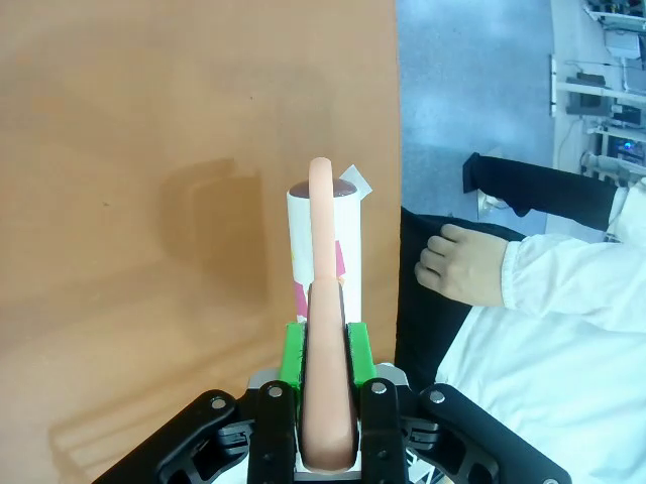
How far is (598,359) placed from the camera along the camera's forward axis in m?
0.327

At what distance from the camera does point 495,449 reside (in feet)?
0.253

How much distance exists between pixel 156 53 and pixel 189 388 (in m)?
0.249

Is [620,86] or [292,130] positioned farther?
[620,86]

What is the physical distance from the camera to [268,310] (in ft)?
0.975

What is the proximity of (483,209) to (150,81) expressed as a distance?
79.88 inches

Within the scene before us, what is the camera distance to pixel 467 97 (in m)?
1.673

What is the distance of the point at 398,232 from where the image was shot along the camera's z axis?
1.190 feet

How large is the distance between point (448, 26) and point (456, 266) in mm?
1579

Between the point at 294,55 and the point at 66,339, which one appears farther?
the point at 294,55

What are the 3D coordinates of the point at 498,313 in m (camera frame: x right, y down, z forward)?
(0.231, 0.086, 0.439)

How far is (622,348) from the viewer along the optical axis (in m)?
0.307

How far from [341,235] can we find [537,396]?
0.378 meters

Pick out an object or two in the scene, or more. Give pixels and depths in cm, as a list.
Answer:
- table (152,132): 20.2 cm

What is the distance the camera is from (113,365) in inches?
8.95

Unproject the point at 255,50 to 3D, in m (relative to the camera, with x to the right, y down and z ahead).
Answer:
(-0.045, -0.135, 0.223)

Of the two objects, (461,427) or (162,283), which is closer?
(461,427)

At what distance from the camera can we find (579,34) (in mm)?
2513
